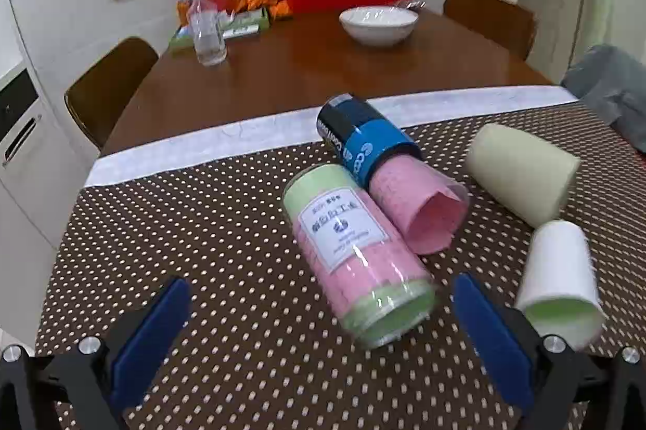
Prompt: A pointer held at the blue-and-pink cup seen at (x=386, y=171) should indicate the white paper cup seen at (x=557, y=280). Which way in the image does it aim horizontally, left or right?
Response: right

Prompt: If you reflected this image in a mirror held along its side edge, would the reflection show the green-and-pink cup seen at (x=360, y=259) to the right or left of the pale yellow cup seen at (x=521, y=171)?
Response: right

Prompt: For the white paper cup seen at (x=557, y=280) to be deleted by the crop, which half of the frame should be trimmed off, right or left?
Response: right

